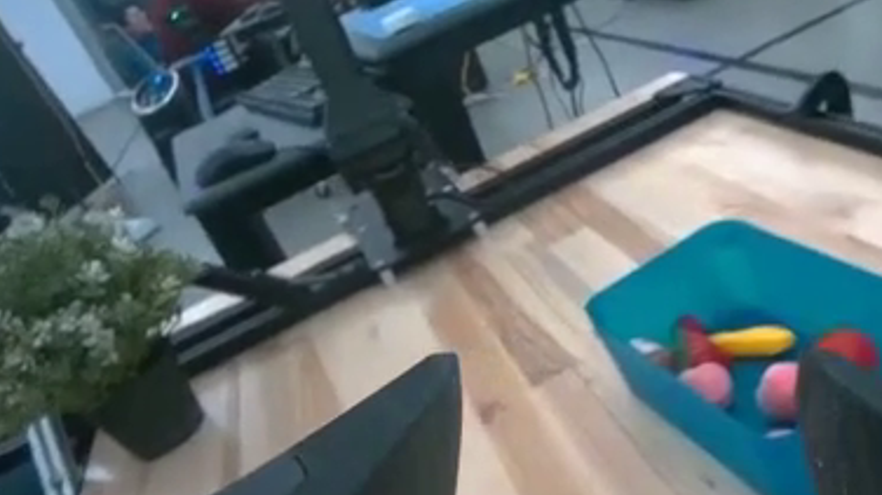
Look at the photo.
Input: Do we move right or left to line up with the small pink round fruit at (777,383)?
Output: Horizontally, the small pink round fruit at (777,383) is offset from the gripper to the right.
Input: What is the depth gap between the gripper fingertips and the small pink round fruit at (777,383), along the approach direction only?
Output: The approach depth from the fingertips to the small pink round fruit at (777,383) is about 27.5 cm.
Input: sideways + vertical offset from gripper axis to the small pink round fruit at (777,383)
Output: The alignment correction needed for the small pink round fruit at (777,383) in the gripper frame is 11.1 cm right and 16.3 cm down.
